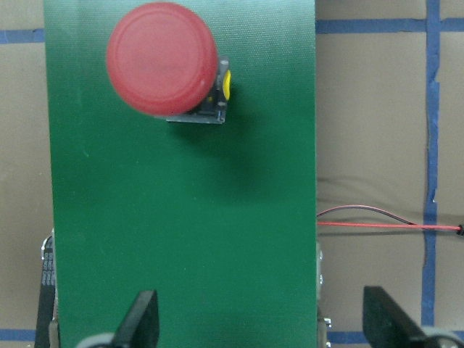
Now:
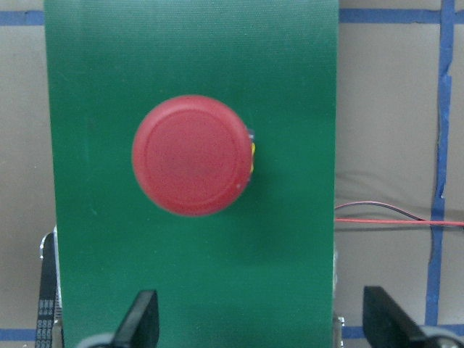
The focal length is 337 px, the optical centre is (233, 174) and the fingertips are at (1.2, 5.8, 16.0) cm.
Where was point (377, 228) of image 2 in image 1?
[369, 232]
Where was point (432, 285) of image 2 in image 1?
[427, 290]
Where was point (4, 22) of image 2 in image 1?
[15, 39]
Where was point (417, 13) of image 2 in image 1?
[403, 22]
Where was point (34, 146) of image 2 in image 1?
[40, 154]
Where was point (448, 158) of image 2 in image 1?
[439, 163]
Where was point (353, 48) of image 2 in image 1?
[341, 56]
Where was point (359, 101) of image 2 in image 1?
[348, 107]
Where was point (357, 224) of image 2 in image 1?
[348, 228]
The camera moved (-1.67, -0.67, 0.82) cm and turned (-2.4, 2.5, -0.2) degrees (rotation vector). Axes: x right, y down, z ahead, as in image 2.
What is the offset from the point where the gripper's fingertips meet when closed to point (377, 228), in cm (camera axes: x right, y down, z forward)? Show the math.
In image 1: (369, 232)
Lens distortion: small
Corrected for the turn = (369, 232) rotated by (2.4, -2.5, 0.2) degrees = (351, 217)
Parallax in x = 351 − 377 = -26 px
Pixels from centre = 351 − 233 = 118 px
Depth = (focal length × move right − pixels from centre × move ahead) ÷ parallax = (337 × (-1.67) − 118 × 0.82) ÷ (-26) = (-562.79 − 96.76) ÷ (-26) = -659.55 ÷ (-26) = 25.4 cm
Right of the camera = (x − centre x) × depth ÷ focal length = (377 − 233) × 25.4 ÷ 337 = 10.9 cm
Down from the camera = (y − centre y) × depth ÷ focal length = (228 − 174) × 25.4 ÷ 337 = 4.1 cm
Offset = (right, down, depth) − fingertips = (10.9, 4.1, 25.4) − (1.2, 5.8, 16.0) = (9.7, -1.7, 9.4) cm
Between the fingers? no
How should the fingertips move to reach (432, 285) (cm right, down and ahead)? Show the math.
In image 1: (427, 290)
Lens distortion: small
Corrected for the turn = (427, 290) rotated by (2.4, -2.5, 0.2) degrees = (405, 273)
Parallax in x = 405 − 432 = -27 px
Pixels from centre = 405 − 233 = 172 px
Depth = (focal length × move right − pixels from centre × move ahead) ÷ parallax = (337 × (-1.67) − 172 × 0.82) ÷ (-27) = (-562.79 − 141.04) ÷ (-27) = -703.83 ÷ (-27) = 26.1 cm
Right of the camera = (x − centre x) × depth ÷ focal length = (432 − 233) × 26.1 ÷ 337 = 15.4 cm
Down from the camera = (y − centre y) × depth ÷ focal length = (285 − 174) × 26.1 ÷ 337 = 8.6 cm
Offset = (right, down, depth) − fingertips = (15.4, 8.6, 26.1) − (1.2, 5.8, 16.0) = (14.2, 2.8, 10.1) cm
Between the fingers? no
